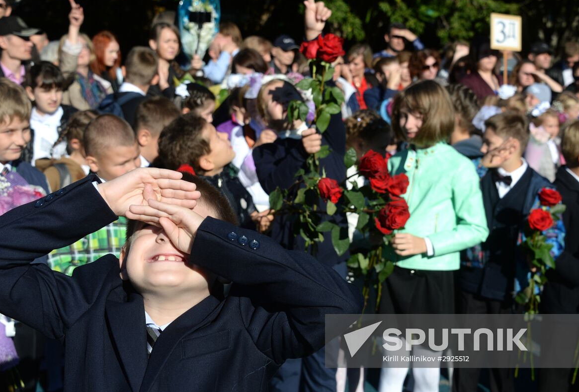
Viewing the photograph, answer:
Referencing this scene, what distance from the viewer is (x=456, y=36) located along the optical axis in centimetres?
1514

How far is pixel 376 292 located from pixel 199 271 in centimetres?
228

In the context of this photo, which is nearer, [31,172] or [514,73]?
[31,172]

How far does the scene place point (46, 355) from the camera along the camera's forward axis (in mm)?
5158

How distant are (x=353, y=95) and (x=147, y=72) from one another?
2.33 metres

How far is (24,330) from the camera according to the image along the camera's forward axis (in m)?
3.78

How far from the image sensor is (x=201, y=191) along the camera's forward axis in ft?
7.83

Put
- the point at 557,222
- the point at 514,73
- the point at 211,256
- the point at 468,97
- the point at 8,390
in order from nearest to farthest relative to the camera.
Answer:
the point at 211,256, the point at 8,390, the point at 557,222, the point at 468,97, the point at 514,73

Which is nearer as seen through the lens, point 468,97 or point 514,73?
point 468,97

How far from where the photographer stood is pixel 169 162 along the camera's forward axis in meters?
4.18

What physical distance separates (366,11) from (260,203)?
1129cm

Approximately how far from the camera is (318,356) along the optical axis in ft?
13.9

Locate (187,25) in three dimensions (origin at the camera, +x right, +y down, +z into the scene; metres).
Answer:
(-1.31, -2.19, 9.13)

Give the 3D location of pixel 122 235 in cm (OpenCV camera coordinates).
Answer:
(-91, 22, 388)

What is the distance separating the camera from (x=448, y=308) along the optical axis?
427 cm

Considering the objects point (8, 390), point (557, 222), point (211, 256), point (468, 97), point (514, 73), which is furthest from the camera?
point (514, 73)

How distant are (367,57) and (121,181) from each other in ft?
25.1

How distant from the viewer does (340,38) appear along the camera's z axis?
3745 mm

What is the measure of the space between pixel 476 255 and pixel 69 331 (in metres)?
3.09

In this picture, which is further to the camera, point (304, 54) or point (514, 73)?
point (514, 73)

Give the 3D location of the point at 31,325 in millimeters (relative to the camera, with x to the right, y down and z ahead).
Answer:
(-798, 399, 2221)

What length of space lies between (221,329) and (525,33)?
60.9ft

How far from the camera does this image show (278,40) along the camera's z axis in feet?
28.1
